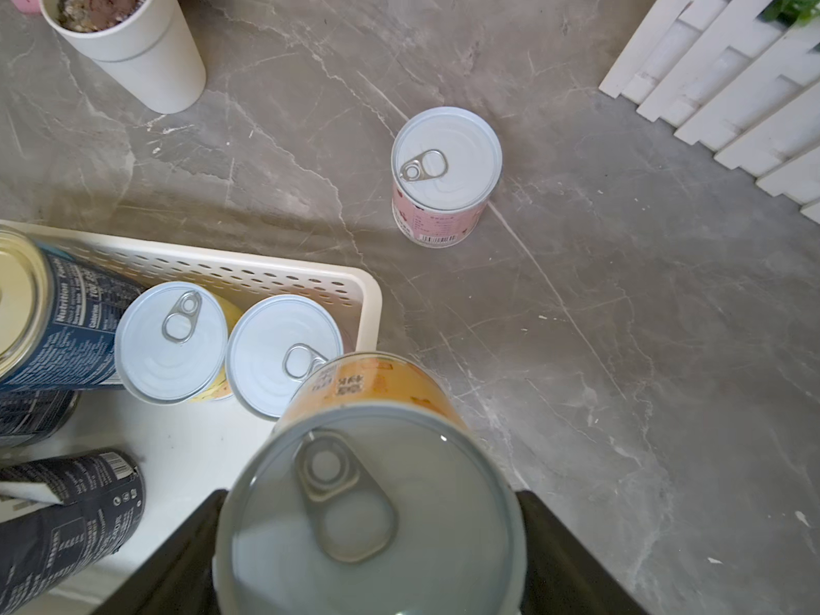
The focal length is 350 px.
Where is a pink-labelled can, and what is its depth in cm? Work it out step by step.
Pixel: (447, 146)
Opposite edges: (393, 177), (499, 177)
Size in the image = 499 − 393 = 106 px
Real size ≈ 7.2 cm
Depth = focal length × real size ÷ size in the image = 350 × 7.2 ÷ 106 = 23.8 cm
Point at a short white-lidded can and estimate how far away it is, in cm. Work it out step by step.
Pixel: (285, 339)
Opposite edges: (234, 393), (320, 306)
Size in the image = √((320 − 234)² + (393 − 306)²) = 122 px
Real size ≈ 7.5 cm
Depth = focal length × real size ÷ size in the image = 350 × 7.5 ÷ 122 = 21.5 cm
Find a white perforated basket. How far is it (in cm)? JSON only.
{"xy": [244, 277], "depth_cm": 23.1}
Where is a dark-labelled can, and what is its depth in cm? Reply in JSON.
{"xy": [7, 316], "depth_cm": 18.5}
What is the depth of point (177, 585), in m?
0.071
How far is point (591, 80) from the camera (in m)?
0.317
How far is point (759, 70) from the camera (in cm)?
23.3
